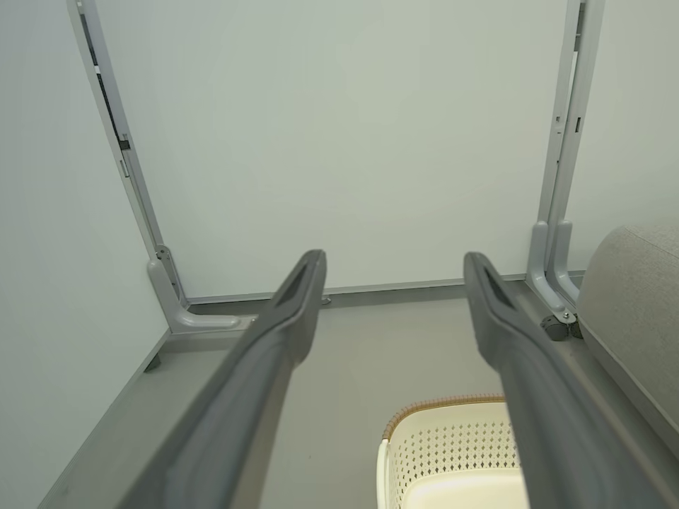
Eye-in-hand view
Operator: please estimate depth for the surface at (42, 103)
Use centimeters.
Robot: Roughly 54.7 centimeters from the viewpoint.
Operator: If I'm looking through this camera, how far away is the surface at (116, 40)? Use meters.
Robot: Maybe 0.711 meters.
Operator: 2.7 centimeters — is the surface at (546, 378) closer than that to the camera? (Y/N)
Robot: N
